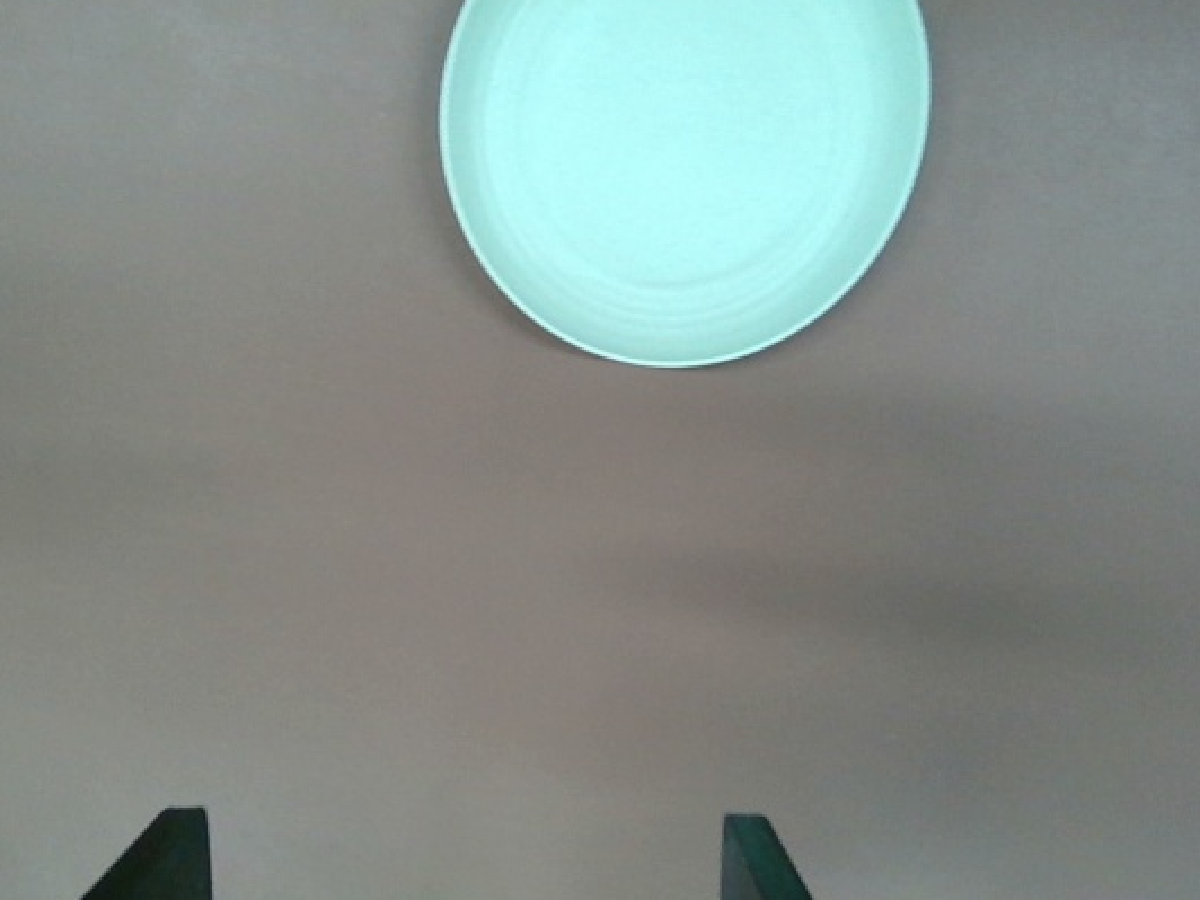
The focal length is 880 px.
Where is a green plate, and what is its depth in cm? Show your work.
Pixel: (686, 161)
Endpoints: (445, 169), (919, 169)
Apparent size = 919 − 445 = 474 px
Real size ≈ 22.5 cm
Distance = focal length × real size ÷ apparent size = 880 × 22.5 ÷ 474 = 41.8 cm
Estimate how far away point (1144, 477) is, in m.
0.473
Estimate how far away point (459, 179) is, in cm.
42.8
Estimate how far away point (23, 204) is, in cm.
46.3
